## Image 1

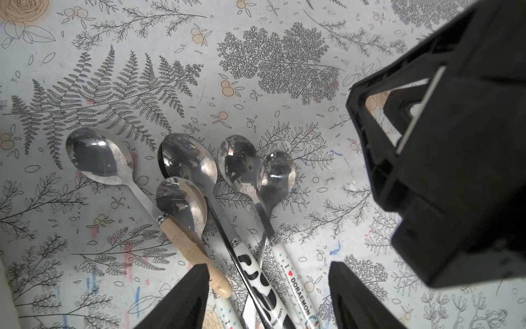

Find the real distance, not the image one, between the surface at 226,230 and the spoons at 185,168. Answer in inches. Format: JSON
{"value_in": 2.4}
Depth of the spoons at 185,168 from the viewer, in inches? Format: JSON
{"value_in": 6.0}
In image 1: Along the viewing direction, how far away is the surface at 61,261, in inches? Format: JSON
{"value_in": 5.6}
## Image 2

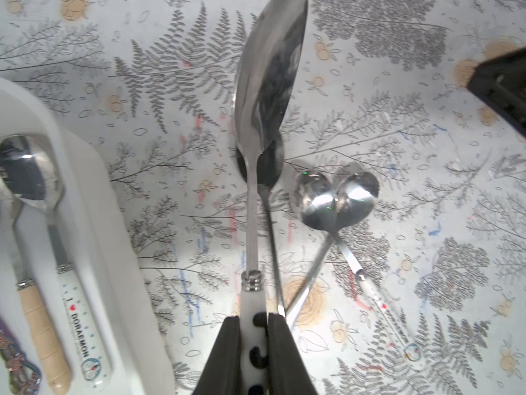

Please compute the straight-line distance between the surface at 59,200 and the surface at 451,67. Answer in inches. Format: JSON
{"value_in": 14.0}
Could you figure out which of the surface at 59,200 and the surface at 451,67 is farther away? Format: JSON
{"value": "surface at 451,67"}
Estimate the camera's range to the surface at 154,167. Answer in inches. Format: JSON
{"value_in": 6.9}
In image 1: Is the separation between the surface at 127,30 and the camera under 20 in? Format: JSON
{"value": true}
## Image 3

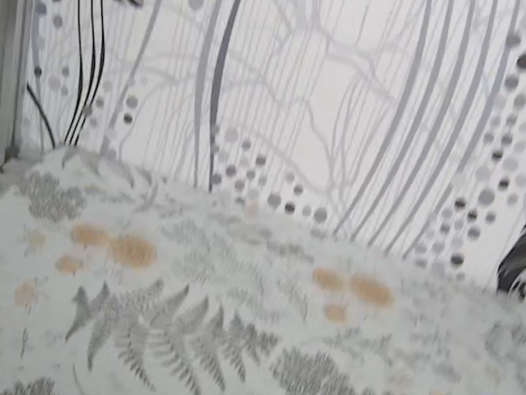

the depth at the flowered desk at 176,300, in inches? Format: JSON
{"value_in": 17.3}
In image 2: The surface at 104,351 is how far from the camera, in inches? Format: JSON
{"value_in": 6.3}
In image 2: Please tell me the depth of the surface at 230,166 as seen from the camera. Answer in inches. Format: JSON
{"value_in": 7.2}
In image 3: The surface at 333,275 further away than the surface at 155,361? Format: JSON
{"value": true}
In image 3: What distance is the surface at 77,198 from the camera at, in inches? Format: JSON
{"value_in": 19.7}
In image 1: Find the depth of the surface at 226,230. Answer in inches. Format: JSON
{"value_in": 6.4}
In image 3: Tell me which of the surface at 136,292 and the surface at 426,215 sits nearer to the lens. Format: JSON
{"value": "surface at 136,292"}
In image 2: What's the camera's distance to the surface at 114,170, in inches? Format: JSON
{"value_in": 6.7}
